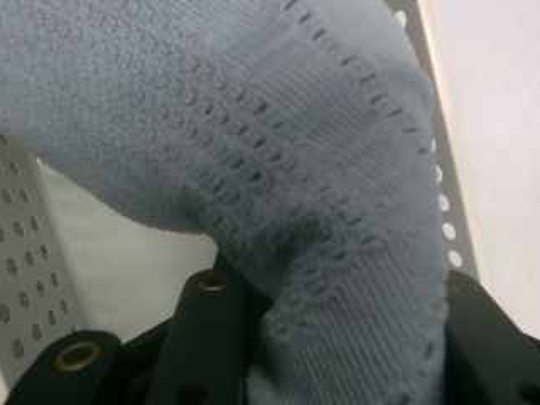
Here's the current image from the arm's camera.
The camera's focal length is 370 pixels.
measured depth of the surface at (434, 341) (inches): 2.5
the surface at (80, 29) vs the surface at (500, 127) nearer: surface at (80, 29)
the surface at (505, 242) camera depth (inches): 11.0
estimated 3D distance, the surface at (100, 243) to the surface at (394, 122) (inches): 7.6
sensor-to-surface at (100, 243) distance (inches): 8.4
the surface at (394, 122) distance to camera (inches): 2.7
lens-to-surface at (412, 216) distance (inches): 2.6
